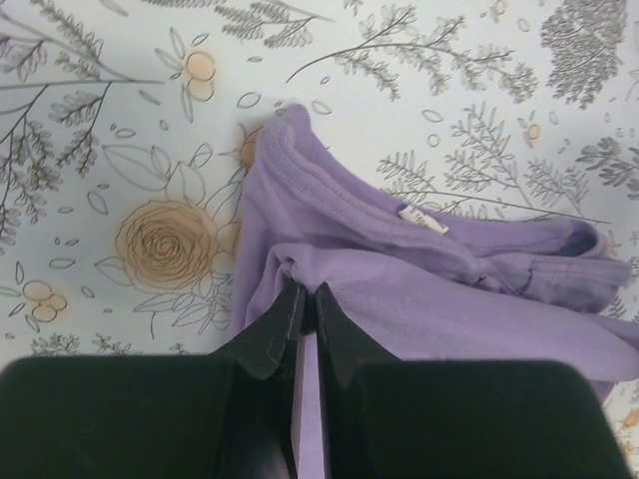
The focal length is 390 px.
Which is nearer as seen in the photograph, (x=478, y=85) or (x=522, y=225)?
(x=478, y=85)

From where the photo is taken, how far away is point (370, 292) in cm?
16.9

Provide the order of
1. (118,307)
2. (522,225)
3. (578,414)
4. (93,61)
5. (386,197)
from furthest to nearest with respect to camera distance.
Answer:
(522,225) → (386,197) → (118,307) → (93,61) → (578,414)

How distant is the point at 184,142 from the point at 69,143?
1.58 inches

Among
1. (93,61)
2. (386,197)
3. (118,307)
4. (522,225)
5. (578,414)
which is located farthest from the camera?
(522,225)

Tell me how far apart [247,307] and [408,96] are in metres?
0.121

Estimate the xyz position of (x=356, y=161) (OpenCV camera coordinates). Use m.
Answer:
(0.021, -0.037, 0.178)

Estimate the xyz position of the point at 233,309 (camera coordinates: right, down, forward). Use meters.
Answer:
(-0.035, 0.030, 0.176)

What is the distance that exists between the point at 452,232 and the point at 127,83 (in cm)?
16.2

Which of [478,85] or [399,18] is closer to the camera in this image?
[399,18]

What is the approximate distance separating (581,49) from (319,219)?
165 millimetres

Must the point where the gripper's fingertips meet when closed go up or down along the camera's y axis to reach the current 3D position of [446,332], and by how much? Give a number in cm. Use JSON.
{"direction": "down", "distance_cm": 2.1}

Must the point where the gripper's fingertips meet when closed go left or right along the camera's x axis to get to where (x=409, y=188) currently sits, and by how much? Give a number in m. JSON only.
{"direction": "right", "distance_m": 0.049}

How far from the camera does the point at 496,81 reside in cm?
19.0

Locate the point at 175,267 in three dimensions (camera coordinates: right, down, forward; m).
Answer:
(-0.058, 0.011, 0.166)

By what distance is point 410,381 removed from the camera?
0.103 ft

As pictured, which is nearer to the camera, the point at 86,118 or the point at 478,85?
the point at 86,118

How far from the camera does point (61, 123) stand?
138 mm

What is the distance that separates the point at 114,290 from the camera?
0.160 m

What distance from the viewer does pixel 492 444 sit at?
0.093ft

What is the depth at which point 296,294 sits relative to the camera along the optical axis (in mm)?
123

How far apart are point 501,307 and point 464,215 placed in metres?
0.054

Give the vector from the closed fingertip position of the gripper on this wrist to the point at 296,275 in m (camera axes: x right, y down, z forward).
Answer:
(-0.005, -0.005, 0.004)

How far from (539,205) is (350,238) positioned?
0.119 m

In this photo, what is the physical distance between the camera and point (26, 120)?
13.4cm

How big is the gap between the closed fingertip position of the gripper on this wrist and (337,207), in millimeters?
44

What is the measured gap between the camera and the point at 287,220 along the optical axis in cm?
17.0
